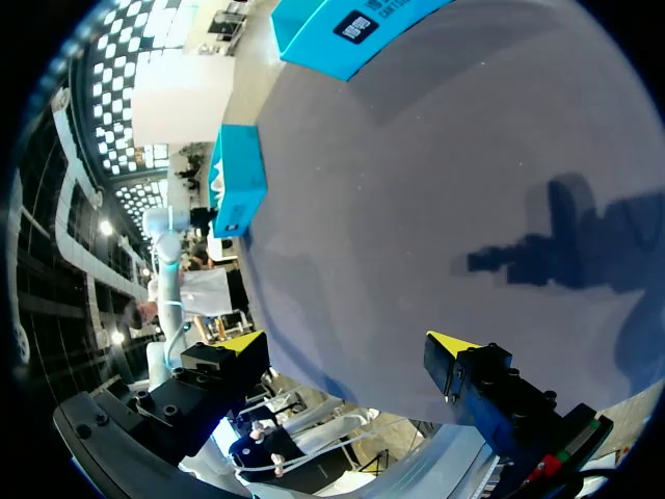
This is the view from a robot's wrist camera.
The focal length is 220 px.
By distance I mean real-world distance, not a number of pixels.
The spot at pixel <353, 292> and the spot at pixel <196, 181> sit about 8.29 metres from each other.
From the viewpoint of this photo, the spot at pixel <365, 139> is 0.32 metres away.
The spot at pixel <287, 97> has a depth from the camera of 0.48 metres.
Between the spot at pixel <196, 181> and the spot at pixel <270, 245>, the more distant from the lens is the spot at pixel <196, 181>.
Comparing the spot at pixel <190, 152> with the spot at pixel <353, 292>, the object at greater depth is the spot at pixel <190, 152>.
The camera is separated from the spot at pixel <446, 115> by 0.21 metres.
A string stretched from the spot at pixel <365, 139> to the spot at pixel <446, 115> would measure 0.14 metres.
